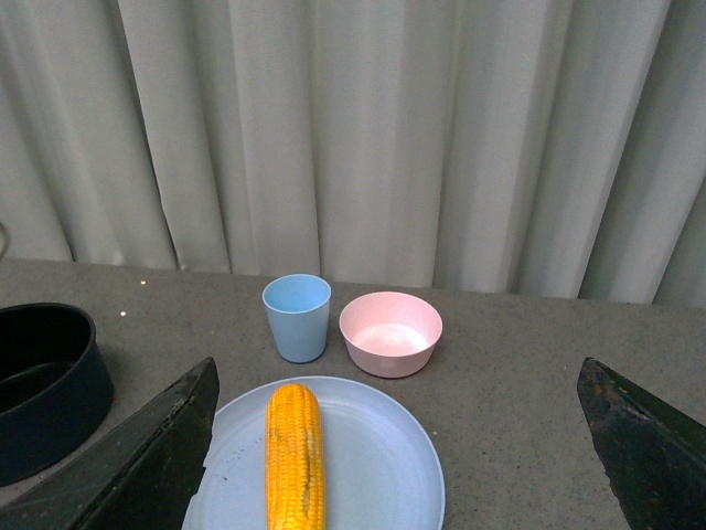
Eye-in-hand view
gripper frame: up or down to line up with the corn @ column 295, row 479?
down
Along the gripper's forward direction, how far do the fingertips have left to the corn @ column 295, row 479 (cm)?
13.2 cm
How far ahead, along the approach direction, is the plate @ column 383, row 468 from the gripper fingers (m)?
0.174 m
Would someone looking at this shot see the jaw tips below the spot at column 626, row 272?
yes
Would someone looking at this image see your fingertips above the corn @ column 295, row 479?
yes
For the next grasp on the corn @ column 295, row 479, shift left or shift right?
left
